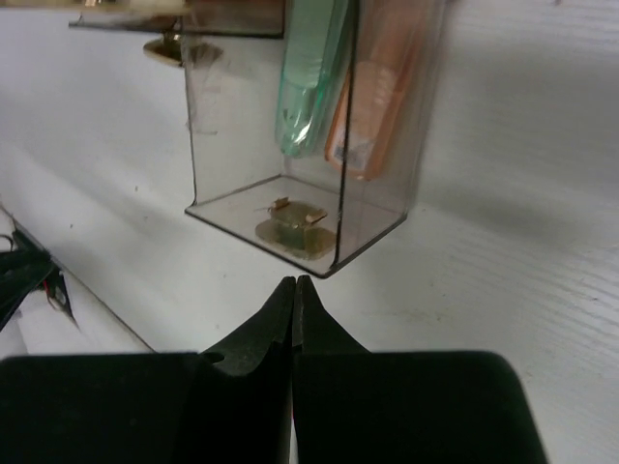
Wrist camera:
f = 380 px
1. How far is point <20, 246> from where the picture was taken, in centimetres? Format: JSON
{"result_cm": 65}
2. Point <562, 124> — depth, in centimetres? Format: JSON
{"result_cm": 13}
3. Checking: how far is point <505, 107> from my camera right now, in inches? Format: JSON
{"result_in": 6}
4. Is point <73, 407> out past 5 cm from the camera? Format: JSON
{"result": false}
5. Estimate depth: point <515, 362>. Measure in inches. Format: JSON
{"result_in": 7}
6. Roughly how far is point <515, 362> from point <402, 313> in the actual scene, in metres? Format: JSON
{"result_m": 0.06}
